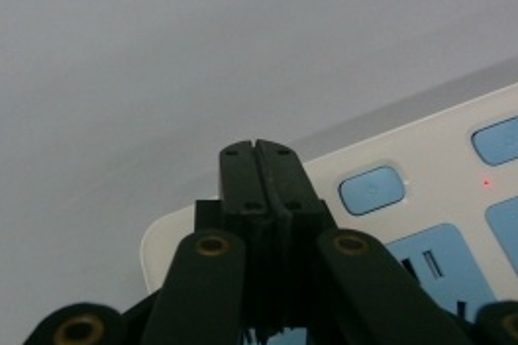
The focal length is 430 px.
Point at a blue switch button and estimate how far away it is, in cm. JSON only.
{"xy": [509, 140], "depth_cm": 12.4}
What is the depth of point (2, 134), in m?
0.195
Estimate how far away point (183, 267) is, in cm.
6.6
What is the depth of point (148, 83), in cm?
18.9
